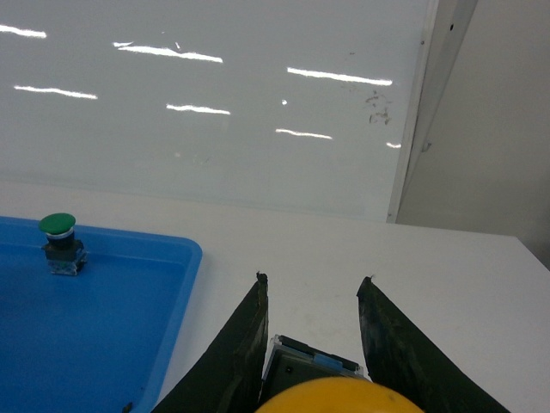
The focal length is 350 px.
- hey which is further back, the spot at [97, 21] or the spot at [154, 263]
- The spot at [97, 21]
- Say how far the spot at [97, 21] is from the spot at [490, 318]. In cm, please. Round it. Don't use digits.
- Seventy-six centimetres
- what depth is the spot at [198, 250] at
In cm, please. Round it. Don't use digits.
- Forty-seven centimetres
